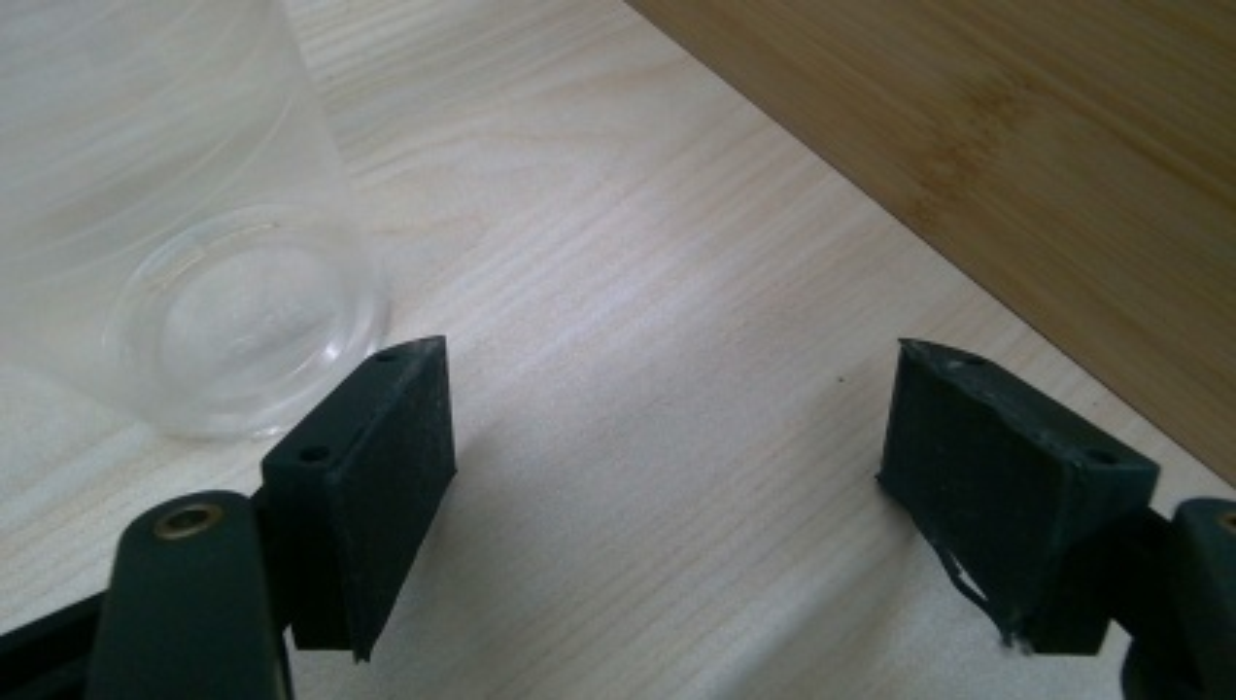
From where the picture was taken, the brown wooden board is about 95 millimetres away.
